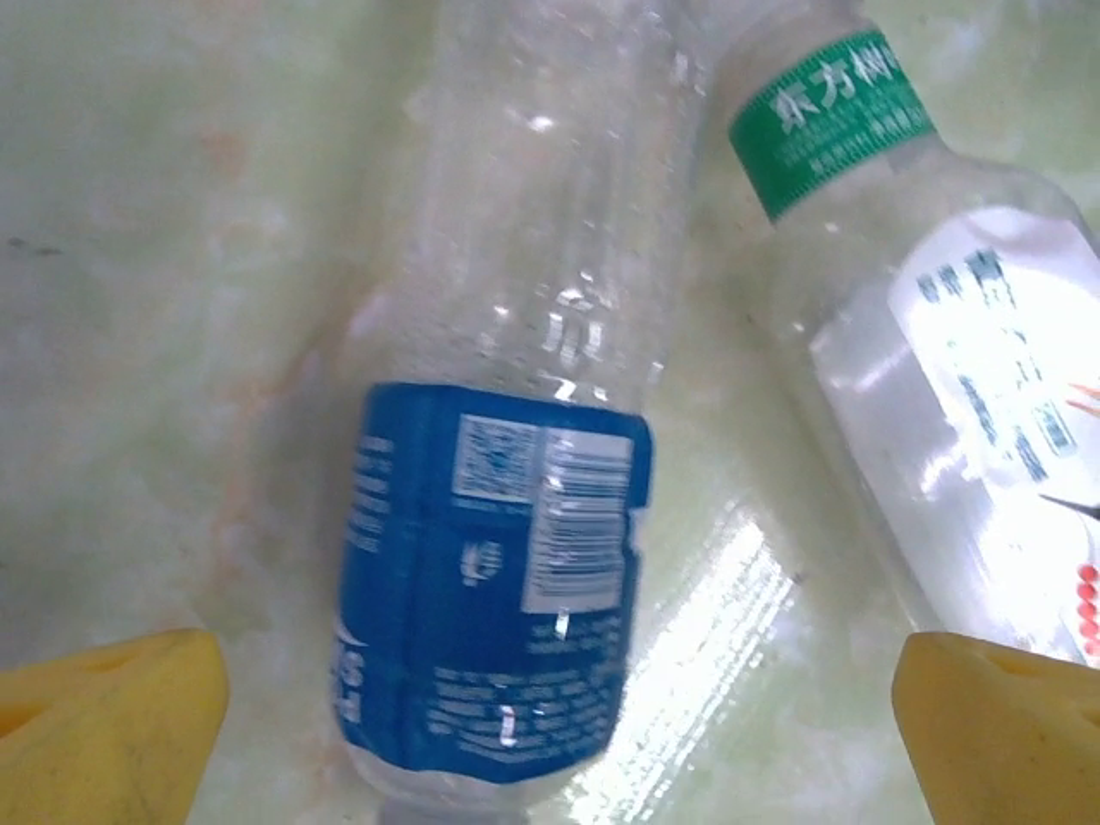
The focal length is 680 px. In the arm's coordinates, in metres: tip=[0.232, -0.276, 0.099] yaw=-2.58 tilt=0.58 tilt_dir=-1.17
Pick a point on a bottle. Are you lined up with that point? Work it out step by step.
Bottle: pixel (506, 454)
Where the gripper would land: (544, 591)
Offset right in the picture ≈ -0.007 m
Offset up in the picture ≈ 0.023 m
Picture right, in the arm's axes = (cos(yaw), sin(yaw)) = (cos(-2.58), sin(-2.58)) = (-0.846, -0.533)
Picture up, in the arm's axes = (-sin(yaw), cos(yaw)) = (0.533, -0.846)
Move = offset right * picture right + offset up * picture up = -0.007 * (-0.846, -0.533) + 0.023 * (0.533, -0.846) = (0.018, -0.016) m
Goal = tip + move = (0.232, -0.276) + (0.018, -0.016) = (0.250, -0.292) m
Length of the move = sqrt(0.018^2 + (-0.016)^2) = 0.024 m
Lined up (within 0.02 m)? 0.024 >= 0.02, so no
